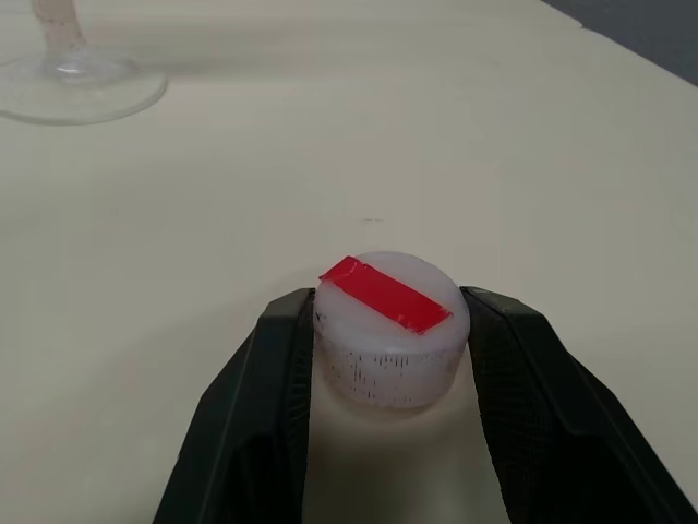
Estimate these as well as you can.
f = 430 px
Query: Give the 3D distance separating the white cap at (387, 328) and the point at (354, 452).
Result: 2.8 cm
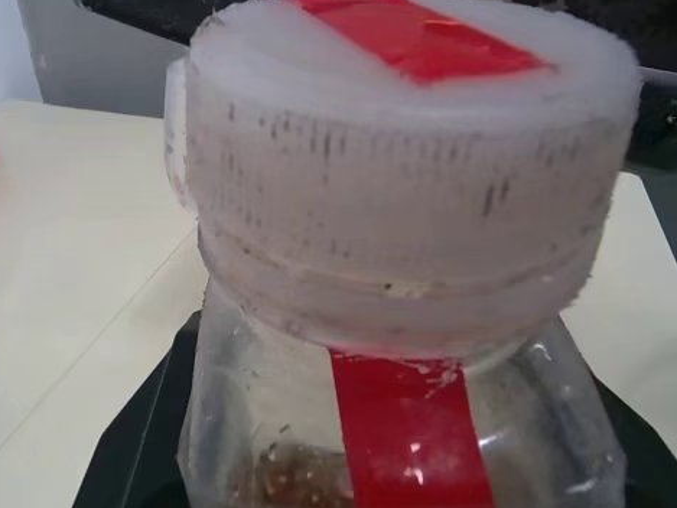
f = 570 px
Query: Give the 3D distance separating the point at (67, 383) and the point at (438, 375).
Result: 33.5 cm
